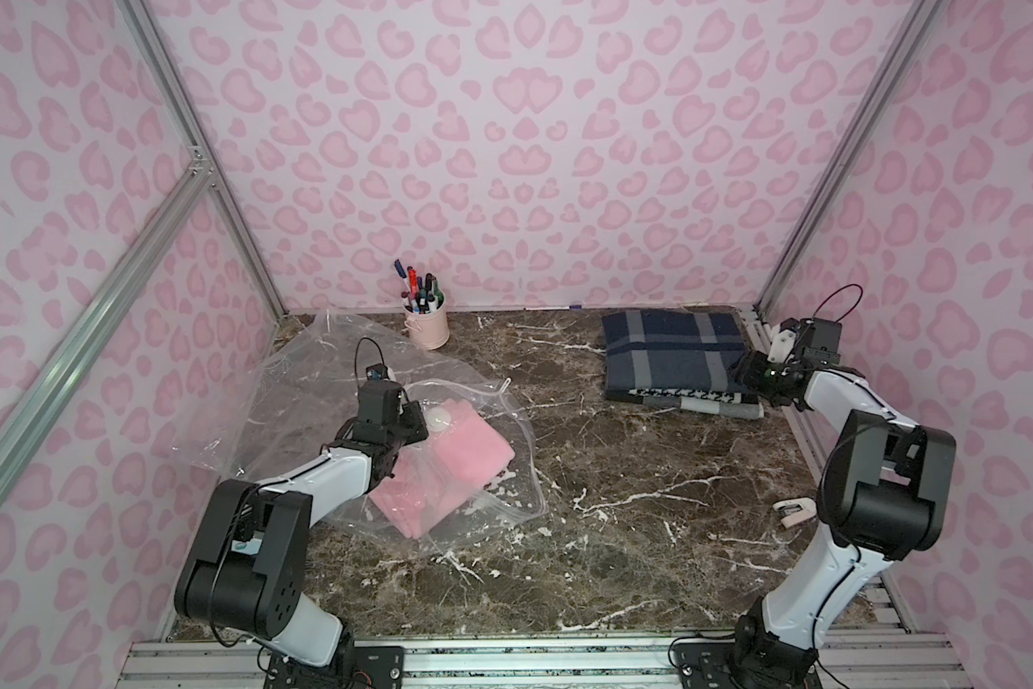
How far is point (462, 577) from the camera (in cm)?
84.2
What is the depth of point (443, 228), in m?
1.106
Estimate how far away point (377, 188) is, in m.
1.033
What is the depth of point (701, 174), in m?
1.011
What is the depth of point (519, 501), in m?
0.927
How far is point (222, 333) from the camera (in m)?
1.045
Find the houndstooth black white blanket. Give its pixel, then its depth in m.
(716, 396), 1.012 m
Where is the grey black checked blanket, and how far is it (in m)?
(745, 411), 1.010 m
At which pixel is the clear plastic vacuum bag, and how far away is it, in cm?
(472, 470), 95.7 cm
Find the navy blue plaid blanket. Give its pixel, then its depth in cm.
(693, 349), 103.7 cm
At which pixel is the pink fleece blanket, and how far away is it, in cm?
(462, 453), 97.3 cm
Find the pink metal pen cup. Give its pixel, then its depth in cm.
(431, 332), 112.5 cm
